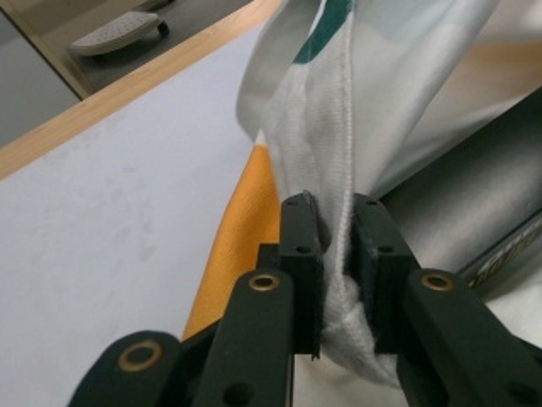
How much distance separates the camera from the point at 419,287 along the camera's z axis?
6.8 cm

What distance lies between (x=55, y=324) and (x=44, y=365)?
0.025 metres

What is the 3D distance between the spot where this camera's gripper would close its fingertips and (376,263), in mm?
37

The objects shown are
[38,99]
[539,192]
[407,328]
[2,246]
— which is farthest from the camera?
[38,99]

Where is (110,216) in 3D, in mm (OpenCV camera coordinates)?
(-123, 10, 291)

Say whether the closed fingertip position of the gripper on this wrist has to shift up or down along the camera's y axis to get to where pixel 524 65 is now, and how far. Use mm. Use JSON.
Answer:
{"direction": "up", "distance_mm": 96}

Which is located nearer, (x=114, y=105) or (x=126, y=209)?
(x=126, y=209)

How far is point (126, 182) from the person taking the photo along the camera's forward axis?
0.309 meters

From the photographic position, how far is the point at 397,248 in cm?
7.9

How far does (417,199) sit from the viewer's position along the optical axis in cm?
16.1

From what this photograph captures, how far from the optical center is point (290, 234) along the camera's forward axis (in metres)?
0.087

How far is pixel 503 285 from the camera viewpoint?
0.180 meters

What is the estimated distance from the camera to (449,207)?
0.155 metres

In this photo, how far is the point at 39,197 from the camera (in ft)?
1.076

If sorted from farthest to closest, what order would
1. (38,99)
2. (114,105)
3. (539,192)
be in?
(38,99), (114,105), (539,192)

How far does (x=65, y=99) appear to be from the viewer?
1279 mm

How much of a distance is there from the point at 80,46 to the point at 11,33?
58.3 cm

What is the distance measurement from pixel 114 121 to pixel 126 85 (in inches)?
3.64

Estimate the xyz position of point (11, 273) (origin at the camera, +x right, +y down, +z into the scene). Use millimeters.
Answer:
(-194, 53, 284)

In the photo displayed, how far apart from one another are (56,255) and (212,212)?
0.408 feet

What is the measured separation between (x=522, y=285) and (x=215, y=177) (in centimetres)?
20.9

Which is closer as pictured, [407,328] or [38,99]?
[407,328]

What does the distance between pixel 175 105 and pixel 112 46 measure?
1.549m

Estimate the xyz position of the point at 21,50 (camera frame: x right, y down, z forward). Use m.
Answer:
(-0.746, -0.460, 1.136)

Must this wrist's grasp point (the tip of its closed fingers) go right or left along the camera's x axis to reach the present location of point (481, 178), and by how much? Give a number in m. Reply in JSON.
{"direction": "right", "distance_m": 0.078}

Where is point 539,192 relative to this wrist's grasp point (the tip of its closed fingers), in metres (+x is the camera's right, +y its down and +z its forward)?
(0.097, -0.012, 0.035)

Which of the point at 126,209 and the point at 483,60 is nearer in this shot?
the point at 483,60
